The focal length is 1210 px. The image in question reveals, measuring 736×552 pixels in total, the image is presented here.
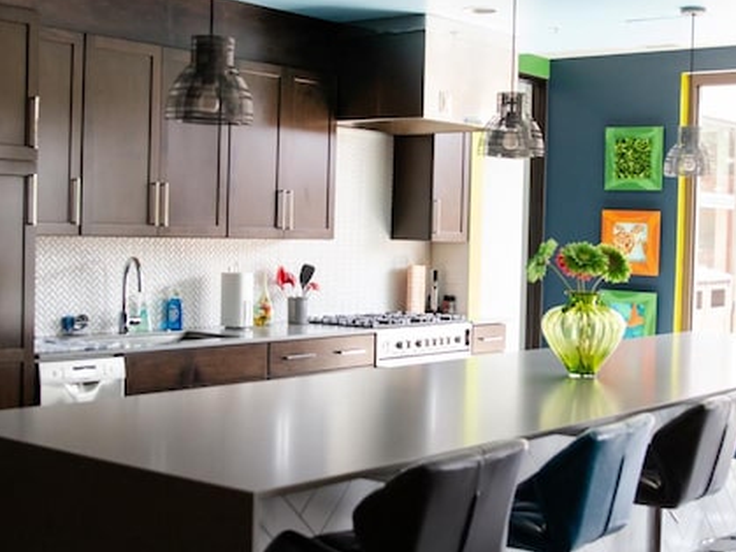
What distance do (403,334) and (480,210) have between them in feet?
4.77

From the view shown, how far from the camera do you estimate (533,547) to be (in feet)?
10.4

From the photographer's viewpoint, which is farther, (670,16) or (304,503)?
(670,16)

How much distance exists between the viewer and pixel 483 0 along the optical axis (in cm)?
609

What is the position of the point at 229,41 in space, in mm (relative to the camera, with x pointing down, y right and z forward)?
(-722, -427, 3746)

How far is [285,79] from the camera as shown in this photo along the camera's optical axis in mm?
6506

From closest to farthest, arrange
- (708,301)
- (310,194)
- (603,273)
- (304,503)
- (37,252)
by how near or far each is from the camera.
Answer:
1. (304,503)
2. (603,273)
3. (37,252)
4. (310,194)
5. (708,301)

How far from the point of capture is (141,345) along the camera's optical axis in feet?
18.1

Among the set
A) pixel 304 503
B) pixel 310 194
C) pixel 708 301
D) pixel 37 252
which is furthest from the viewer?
pixel 708 301

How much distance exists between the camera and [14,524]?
116 inches

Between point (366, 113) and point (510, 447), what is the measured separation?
13.8 ft

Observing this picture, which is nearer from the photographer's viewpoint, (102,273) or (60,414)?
(60,414)

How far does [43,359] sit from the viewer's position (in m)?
5.02

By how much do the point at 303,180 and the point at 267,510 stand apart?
381 cm

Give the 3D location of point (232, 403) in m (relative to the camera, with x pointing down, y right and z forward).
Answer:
(0.37, -0.39, 3.54)

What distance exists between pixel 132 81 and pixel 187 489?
3552 mm

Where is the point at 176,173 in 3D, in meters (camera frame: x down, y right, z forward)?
(-0.50, -0.94, 5.95)

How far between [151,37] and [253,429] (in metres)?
3.22

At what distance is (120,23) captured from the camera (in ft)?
18.7

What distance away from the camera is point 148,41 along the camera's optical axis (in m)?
5.80

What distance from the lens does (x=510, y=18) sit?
661cm

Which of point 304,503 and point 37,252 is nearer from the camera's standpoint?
point 304,503

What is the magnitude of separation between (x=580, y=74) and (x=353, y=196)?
2.23 meters
